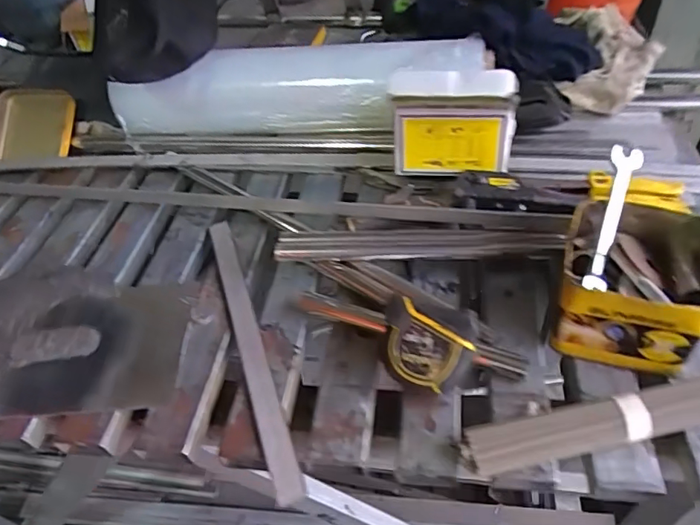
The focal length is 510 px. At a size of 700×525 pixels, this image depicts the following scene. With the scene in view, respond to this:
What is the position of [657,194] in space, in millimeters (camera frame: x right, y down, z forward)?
(341, -75, 555)

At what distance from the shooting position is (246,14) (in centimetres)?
107.1

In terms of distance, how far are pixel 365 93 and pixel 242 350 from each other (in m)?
0.37

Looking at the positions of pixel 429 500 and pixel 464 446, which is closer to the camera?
pixel 464 446

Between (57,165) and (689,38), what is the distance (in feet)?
4.46

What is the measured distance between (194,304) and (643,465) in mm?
446

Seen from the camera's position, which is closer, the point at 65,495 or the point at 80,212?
the point at 80,212

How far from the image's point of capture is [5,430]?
0.47 metres

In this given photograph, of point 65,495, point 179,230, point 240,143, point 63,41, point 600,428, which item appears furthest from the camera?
point 63,41

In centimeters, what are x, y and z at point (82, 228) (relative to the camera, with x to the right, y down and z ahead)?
(-34.3, -4.3, 67.6)

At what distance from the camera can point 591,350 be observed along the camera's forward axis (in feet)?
1.46

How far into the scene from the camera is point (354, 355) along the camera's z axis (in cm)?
48.3

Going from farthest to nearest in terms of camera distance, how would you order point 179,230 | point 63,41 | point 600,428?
point 63,41 → point 179,230 → point 600,428

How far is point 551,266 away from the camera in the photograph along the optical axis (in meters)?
0.53

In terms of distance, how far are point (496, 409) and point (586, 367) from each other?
0.10 meters

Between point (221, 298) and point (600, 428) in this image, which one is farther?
point (221, 298)

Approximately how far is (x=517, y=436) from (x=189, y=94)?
2.004 ft

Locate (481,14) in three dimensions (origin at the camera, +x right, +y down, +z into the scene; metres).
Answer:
(0.165, -0.308, 0.641)

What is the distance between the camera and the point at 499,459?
37.8cm

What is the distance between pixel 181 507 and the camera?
107.5 centimetres

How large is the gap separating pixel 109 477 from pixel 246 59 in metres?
0.94

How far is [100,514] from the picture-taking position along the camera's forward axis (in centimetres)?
107.8

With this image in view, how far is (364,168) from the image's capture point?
26.04 inches
